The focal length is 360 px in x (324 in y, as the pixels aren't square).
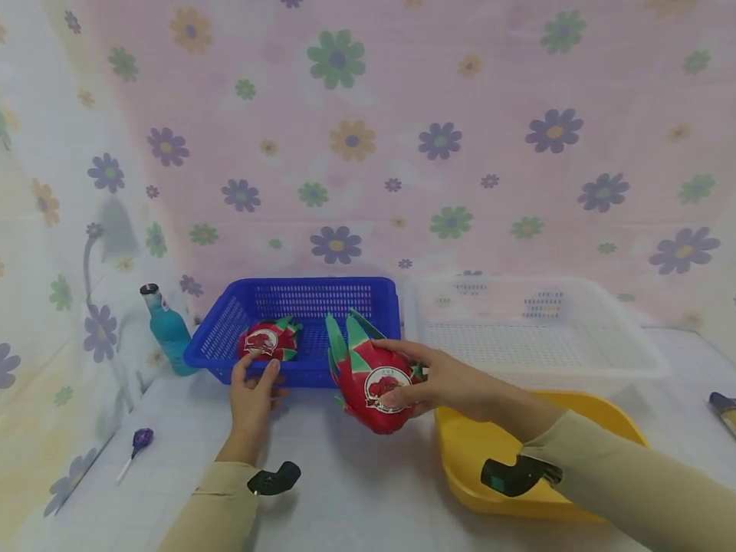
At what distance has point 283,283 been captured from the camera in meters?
0.77

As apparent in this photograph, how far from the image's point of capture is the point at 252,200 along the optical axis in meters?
0.63

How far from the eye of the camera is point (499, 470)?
1.185 ft

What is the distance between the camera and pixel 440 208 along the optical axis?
63.4cm

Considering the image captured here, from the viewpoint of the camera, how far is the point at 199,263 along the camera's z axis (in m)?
0.71

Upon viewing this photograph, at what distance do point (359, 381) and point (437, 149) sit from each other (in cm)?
39.8

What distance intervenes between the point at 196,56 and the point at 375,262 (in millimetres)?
463

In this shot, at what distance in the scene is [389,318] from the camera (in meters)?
0.63

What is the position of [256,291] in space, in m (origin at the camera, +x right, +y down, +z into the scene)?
(-0.240, 0.038, 0.756)

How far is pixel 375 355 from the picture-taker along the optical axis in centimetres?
44.1

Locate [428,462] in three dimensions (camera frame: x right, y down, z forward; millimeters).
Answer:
(82, 286, 508)

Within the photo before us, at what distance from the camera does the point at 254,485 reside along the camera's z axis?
0.40 metres

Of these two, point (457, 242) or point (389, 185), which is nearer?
point (389, 185)

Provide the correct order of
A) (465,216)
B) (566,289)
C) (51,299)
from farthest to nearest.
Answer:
(566,289) → (465,216) → (51,299)

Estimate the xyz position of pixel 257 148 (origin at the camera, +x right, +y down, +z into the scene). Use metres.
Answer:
(-0.178, -0.228, 0.565)

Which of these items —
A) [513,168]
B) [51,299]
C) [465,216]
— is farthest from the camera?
[465,216]

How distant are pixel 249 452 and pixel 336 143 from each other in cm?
49.6

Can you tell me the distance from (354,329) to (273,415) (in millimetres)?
227

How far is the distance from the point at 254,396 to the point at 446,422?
0.27 m

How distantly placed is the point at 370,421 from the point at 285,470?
131mm

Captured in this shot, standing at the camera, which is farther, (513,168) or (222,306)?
(222,306)

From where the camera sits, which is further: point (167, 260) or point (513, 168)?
point (167, 260)

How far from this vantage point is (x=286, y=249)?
0.70 meters
